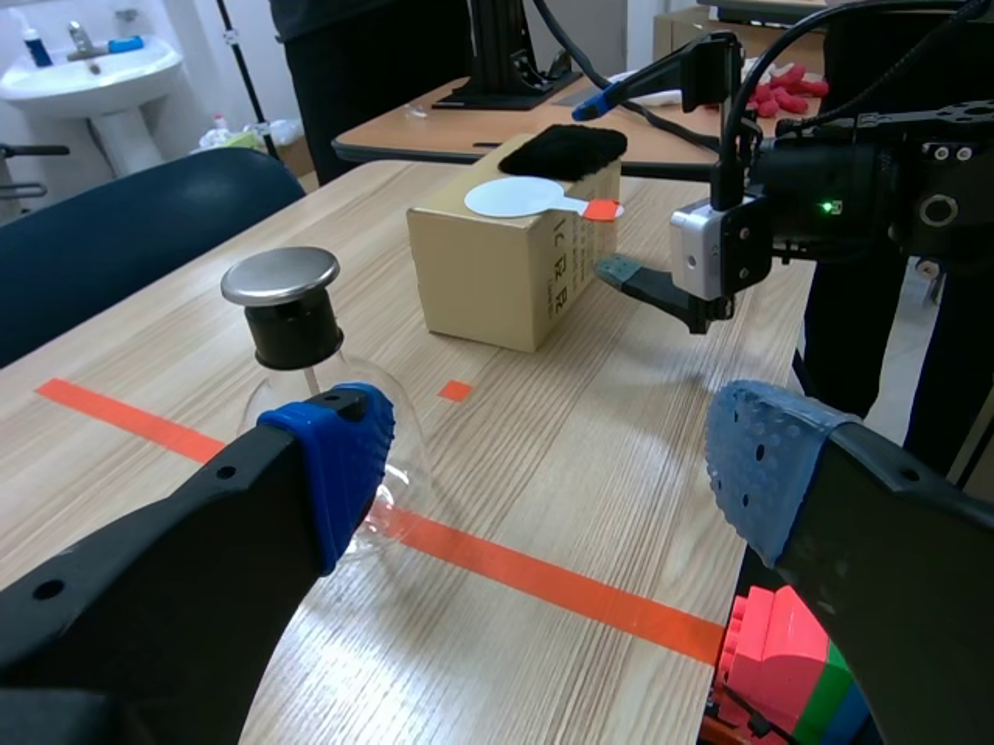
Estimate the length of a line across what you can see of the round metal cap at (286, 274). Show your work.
True size ≈ 4.8 cm
Edge pixels: (223, 290), (337, 262)
Size in pixels = √((337 - 223)² + (290 - 262)²) = 117 px
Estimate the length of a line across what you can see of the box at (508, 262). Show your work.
True size ≈ 13.2 cm
Edge pixels: (441, 190), (561, 319)
Size in pixels = √((561 - 441)² + (319 - 190)²) = 176 px
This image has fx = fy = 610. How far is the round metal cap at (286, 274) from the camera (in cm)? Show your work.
Depth = focal length · true size / size in pixels = 610 · 4.8 / 117 = 25.0 cm
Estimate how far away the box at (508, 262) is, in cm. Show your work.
Depth = focal length · true size / size in pixels = 610 · 13.2 / 176 = 45.8 cm
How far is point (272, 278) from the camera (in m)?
0.253
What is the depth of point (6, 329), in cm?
53.6
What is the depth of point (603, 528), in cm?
32.5
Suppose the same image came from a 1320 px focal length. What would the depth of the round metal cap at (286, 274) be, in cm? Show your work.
Depth = focal length · true size / size in pixels = 1320 · 4.8 / 117 = 54.2 cm
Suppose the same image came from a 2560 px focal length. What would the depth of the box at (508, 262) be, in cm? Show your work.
Depth = focal length · true size / size in pixels = 2560 · 13.2 / 176 = 192.0 cm
